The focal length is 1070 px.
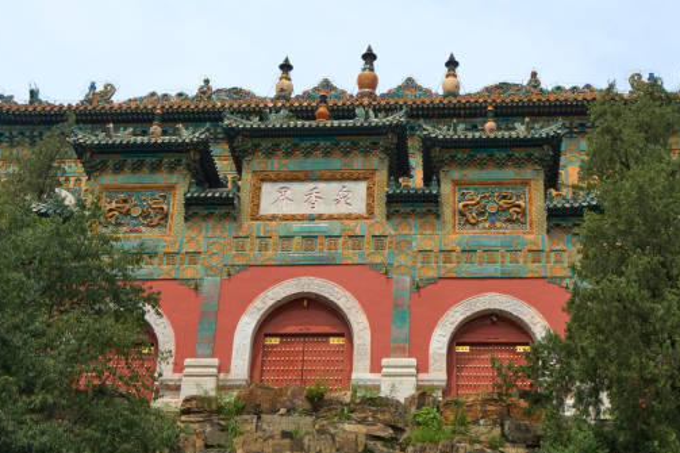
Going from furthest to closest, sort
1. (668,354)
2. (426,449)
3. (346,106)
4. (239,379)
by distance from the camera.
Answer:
(346,106) → (239,379) → (426,449) → (668,354)

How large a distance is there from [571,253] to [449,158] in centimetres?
295

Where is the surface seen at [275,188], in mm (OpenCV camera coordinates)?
(-1250, -730, 20706)

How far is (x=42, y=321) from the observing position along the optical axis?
43.3 feet

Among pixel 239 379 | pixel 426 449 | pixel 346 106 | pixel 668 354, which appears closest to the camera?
pixel 668 354

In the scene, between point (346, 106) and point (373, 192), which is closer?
point (373, 192)

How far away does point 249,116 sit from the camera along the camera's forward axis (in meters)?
27.2

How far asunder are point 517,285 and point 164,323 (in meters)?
6.39

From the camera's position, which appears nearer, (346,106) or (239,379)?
(239,379)

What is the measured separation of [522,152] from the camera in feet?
66.7

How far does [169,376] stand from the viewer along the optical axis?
18985 mm

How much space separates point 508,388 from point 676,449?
13.0 feet

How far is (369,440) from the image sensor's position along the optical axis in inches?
612

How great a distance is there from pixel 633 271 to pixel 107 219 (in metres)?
10.4

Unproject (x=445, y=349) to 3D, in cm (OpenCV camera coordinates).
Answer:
(184, 214, 1869)

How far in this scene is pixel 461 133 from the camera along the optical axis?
66.9 ft

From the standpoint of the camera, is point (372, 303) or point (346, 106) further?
point (346, 106)

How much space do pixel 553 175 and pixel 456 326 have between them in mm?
3988

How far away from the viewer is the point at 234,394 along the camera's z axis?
1829cm

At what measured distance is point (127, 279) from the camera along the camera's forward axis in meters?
15.2

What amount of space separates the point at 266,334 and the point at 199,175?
3762 mm

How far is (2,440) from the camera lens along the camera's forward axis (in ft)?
38.5

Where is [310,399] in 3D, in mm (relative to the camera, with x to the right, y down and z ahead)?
(-468, 2725, 16967)
